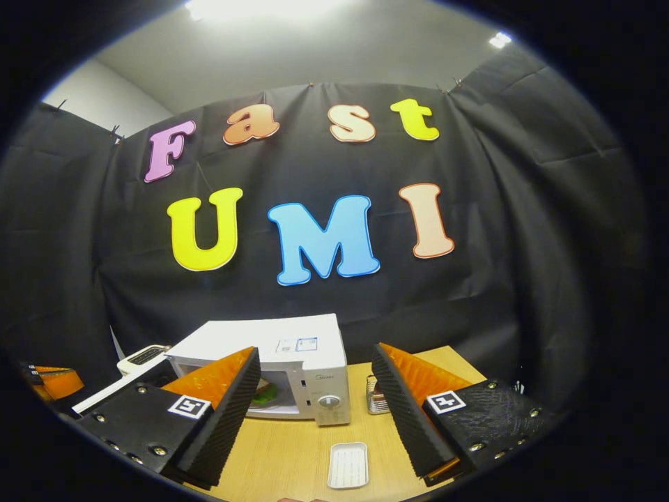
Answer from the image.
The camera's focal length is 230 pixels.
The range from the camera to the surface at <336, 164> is 0.738 meters.
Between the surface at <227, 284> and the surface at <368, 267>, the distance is 0.472 meters.
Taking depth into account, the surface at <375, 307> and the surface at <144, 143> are 1.284 meters apart.
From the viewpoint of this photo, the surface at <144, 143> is 0.631 meters away.
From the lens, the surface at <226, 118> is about 0.683 meters away.
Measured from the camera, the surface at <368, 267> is 0.742 meters away.
